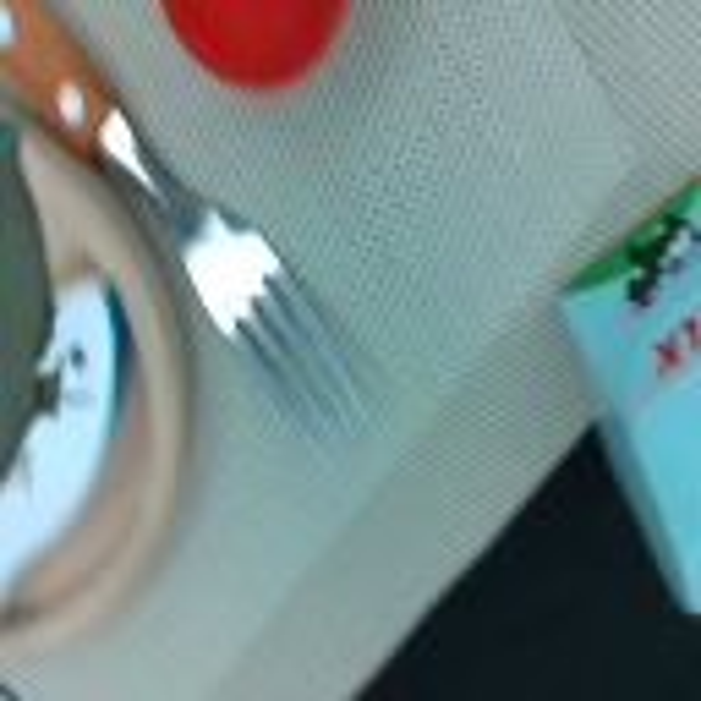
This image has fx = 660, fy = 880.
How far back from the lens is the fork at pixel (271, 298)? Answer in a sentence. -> In camera coordinates, the fork at pixel (271, 298) has a depth of 21.9 cm.
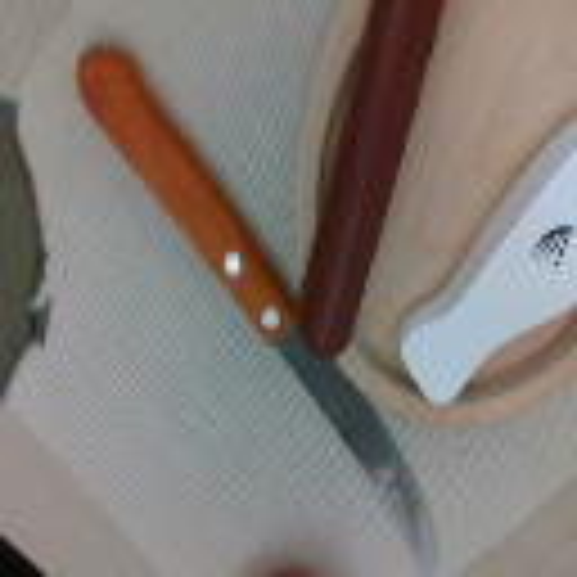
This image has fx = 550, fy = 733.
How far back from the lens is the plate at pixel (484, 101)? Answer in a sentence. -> In camera coordinates, the plate at pixel (484, 101) has a depth of 19.0 cm.
